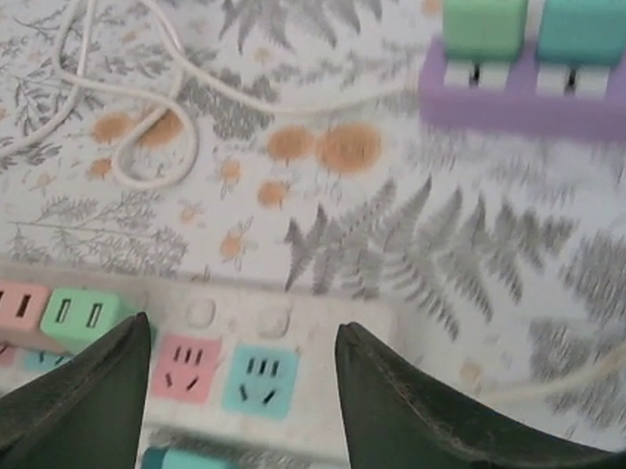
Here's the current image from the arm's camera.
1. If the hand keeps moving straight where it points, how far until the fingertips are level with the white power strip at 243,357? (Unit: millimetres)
71 millimetres or so.
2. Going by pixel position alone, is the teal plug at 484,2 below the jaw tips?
No.
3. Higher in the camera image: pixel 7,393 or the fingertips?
The fingertips are higher in the camera image.
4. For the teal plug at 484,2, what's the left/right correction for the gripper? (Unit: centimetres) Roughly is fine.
12 centimetres right, approximately.
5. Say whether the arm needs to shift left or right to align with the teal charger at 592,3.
Right, as far as I can tell.
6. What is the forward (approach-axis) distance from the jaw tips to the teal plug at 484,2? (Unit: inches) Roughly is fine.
Approx. 8 inches.
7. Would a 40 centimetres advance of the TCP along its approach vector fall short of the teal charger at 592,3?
No
